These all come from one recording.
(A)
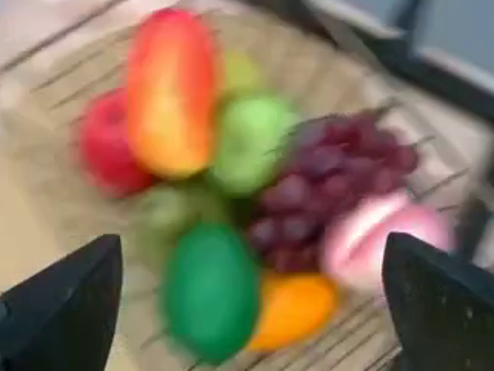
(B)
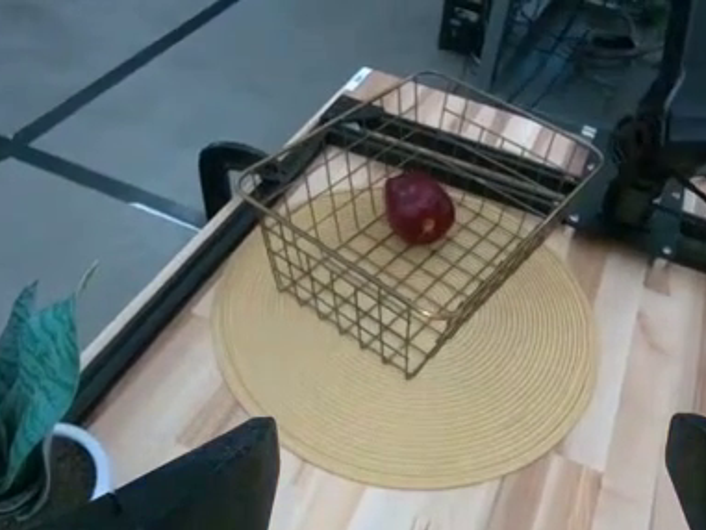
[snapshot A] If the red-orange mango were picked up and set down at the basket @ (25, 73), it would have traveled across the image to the left.
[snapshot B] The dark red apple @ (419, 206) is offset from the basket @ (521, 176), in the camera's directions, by 12.4 cm to the left, 6.4 cm down and 12.3 cm back.
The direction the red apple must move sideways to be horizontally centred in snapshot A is right.
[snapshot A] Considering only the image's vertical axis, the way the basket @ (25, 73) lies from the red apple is up.
